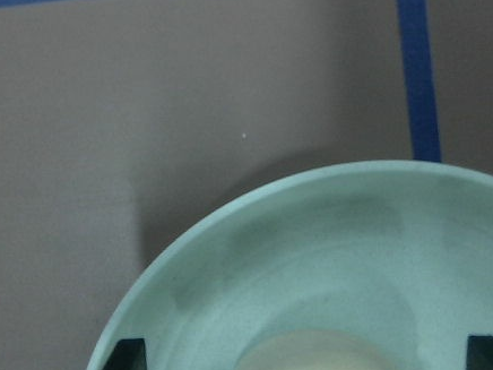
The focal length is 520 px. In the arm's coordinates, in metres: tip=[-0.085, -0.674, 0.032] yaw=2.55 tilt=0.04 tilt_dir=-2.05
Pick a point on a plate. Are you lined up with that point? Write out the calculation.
Plate: pixel (411, 256)
Where the gripper would land: (297, 318)
Gap right in the picture ≈ 0.040 m
Gap up in the picture ≈ 0.022 m
Picture right, in the arm's axes = (cos(yaw), sin(yaw)) = (cos(2.55), sin(2.55)) = (-0.830, 0.558)
Picture up, in the arm's axes = (-sin(yaw), cos(yaw)) = (-0.558, -0.830)
Move = gap right × picture right + gap up × picture up = 0.040 × (-0.830, 0.558) + 0.022 × (-0.558, -0.830) = (-0.045, 0.004) m
Goal = tip + move = (-0.085, -0.674) + (-0.045, 0.004) = (-0.130, -0.670) m
Length of the move = √((-0.045)² + 0.004²) = 0.045 m
Lined up (within 0.02 m)? 0.045 ≥ 0.02, so no
